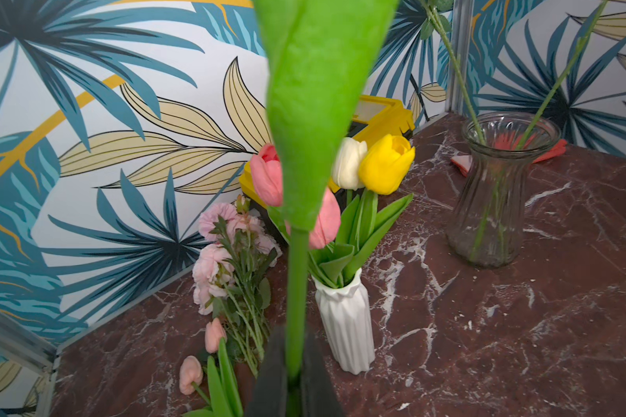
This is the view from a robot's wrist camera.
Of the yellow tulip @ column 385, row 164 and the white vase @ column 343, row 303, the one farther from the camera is the white vase.
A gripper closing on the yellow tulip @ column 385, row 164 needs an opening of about 32 mm.
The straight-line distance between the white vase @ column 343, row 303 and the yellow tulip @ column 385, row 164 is 157 mm.
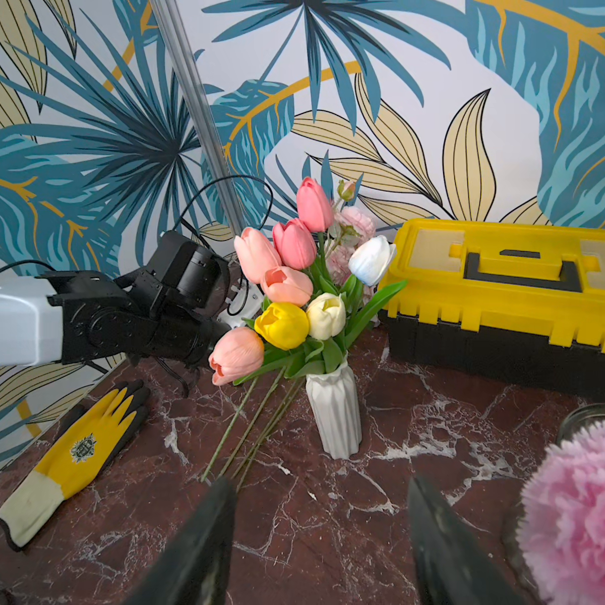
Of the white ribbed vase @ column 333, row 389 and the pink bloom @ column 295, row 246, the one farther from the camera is the white ribbed vase.
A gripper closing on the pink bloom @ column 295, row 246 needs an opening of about 33 mm.
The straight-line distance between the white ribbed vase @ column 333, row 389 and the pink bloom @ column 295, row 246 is 168 mm.
